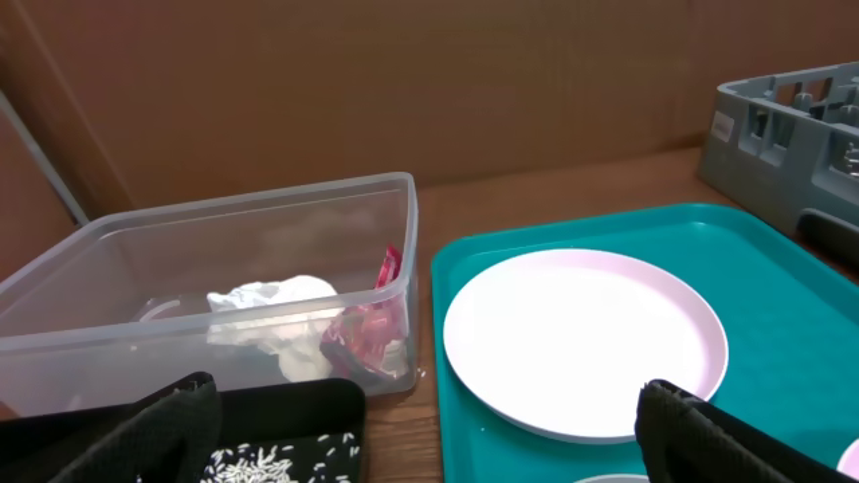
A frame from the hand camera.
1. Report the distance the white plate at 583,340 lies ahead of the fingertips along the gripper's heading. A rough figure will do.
Around 0.18 metres forward.
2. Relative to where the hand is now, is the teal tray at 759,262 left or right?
Confirmed: right.
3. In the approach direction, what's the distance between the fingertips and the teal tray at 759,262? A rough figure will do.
Looks like 0.25 metres.
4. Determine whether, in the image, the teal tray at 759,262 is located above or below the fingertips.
The teal tray at 759,262 appears above the fingertips in the image.
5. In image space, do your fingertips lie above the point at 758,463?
Yes.
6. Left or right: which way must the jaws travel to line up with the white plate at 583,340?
Right for the white plate at 583,340.
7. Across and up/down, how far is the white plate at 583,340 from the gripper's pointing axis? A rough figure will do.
Move the gripper 0.11 metres right and 0.13 metres down.
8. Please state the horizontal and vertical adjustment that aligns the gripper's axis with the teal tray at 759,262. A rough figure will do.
In the gripper's frame, pointing the fingers straight at the teal tray at 759,262 calls for a shift of 0.28 metres right and 0.10 metres down.
